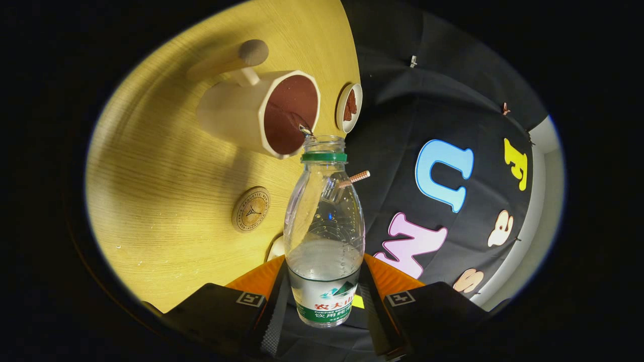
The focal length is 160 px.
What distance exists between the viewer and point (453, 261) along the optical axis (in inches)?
21.14

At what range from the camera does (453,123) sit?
57.5 centimetres

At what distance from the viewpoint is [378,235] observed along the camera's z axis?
62.5 centimetres

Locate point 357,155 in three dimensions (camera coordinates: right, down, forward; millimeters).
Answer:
(130, -155, 678)

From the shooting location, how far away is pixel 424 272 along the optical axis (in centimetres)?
56.6

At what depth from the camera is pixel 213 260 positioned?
0.195 metres

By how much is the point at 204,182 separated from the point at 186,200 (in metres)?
0.036

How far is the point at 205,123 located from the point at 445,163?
0.789 metres

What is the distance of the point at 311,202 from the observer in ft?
0.331

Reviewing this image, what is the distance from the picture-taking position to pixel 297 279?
0.103 metres

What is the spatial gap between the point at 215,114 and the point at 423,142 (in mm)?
744

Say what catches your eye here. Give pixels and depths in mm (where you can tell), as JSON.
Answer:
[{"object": "small dish", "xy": [349, 107], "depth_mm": 493}, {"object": "thin stream", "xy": [304, 129]}, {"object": "clear plastic water bottle", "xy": [324, 236]}, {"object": "round cork coaster", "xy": [250, 208], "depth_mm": 255}, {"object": "cream mug", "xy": [261, 113], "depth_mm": 92}, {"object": "wooden tabletop", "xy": [166, 191]}]

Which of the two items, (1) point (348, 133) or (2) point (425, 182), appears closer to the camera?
(2) point (425, 182)

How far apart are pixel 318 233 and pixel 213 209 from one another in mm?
175

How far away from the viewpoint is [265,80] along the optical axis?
8.9cm

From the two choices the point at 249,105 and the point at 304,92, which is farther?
the point at 304,92

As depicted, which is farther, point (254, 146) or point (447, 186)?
point (447, 186)

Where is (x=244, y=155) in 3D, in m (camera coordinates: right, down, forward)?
(-0.121, -0.054, 0.218)
